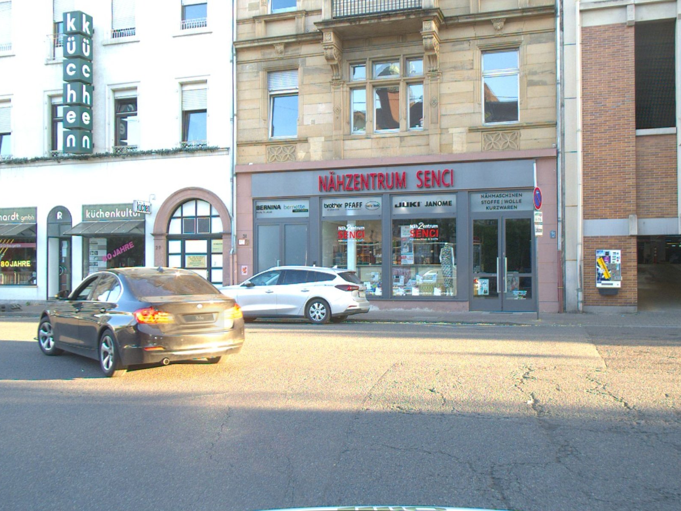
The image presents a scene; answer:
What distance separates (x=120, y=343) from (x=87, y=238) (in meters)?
17.7

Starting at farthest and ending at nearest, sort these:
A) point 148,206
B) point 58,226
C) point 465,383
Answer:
point 58,226
point 148,206
point 465,383

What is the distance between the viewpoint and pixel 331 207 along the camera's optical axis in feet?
74.0

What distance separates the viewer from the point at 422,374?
354 inches

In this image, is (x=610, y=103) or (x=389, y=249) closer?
(x=610, y=103)

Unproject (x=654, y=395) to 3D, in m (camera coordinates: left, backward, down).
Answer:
(-3.34, -7.25, 1.42)

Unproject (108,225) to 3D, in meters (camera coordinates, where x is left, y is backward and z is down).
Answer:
(8.29, -24.78, -1.01)

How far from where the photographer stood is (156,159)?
80.5 ft

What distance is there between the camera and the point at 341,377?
348 inches

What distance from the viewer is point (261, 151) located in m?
23.3

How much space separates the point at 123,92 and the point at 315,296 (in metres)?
12.4

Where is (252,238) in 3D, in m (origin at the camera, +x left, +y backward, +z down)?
(2.99, -23.33, -0.54)

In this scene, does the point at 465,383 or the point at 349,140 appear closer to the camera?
the point at 465,383

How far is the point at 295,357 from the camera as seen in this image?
10.7 m

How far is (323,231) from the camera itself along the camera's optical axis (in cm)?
2320

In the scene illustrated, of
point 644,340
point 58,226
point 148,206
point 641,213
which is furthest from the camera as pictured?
point 58,226

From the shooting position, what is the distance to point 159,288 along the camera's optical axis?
30.7ft

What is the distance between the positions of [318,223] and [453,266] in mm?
4607

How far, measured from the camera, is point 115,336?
29.9ft

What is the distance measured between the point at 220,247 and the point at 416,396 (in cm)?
1740

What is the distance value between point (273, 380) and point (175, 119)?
56.9ft

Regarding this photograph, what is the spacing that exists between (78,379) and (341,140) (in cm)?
1449

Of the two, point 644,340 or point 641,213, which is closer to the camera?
point 644,340
